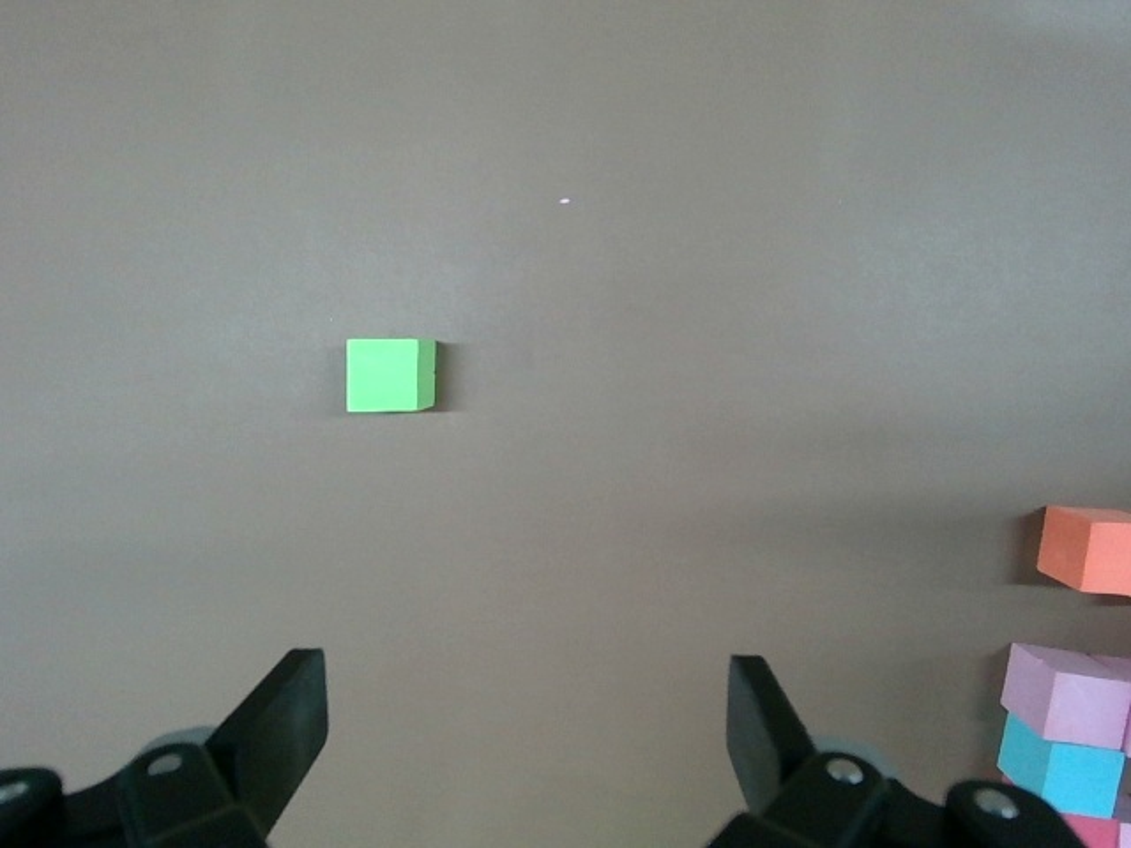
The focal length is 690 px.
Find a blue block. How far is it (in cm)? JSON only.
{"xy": [1073, 778], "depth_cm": 56.4}
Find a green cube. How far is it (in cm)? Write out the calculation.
Location: (391, 371)
Endpoints: (347, 376), (433, 376)
Size in the image = 433 - 347 = 86 px
Physical size ~ 7.1 cm
Distance from the camera = focal length * physical size / size in the image = 690 * 7.1 / 86 = 57.0 cm
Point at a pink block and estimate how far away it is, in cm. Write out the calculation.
Location: (1073, 698)
Endpoints: (1061, 740), (1074, 653)
Size in the image = sqrt((1074 - 1061)**2 + (740 - 653)**2) = 88 px
Physical size ~ 7.6 cm
Distance from the camera = focal length * physical size / size in the image = 690 * 7.6 / 88 = 59.6 cm
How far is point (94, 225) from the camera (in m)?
0.621
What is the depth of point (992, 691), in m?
0.620
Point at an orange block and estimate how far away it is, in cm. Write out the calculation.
Location: (1085, 543)
Endpoints: (1083, 590), (1088, 509)
Size in the image = sqrt((1088 - 1083)**2 + (590 - 509)**2) = 81 px
Physical size ~ 6.7 cm
Distance from the camera = focal length * physical size / size in the image = 690 * 6.7 / 81 = 57.1 cm
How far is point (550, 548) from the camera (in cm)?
62.8
